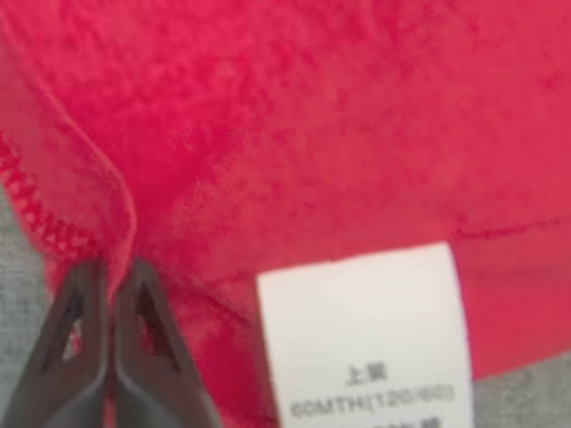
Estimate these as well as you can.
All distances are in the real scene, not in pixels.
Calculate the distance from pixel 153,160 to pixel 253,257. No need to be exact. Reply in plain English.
~0.02m

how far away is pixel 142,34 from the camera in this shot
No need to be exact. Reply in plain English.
It's about 0.11m away.

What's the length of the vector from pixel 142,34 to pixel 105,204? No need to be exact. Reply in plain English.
Estimated: 0.03m.

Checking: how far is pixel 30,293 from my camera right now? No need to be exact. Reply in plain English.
It's 0.10m away.

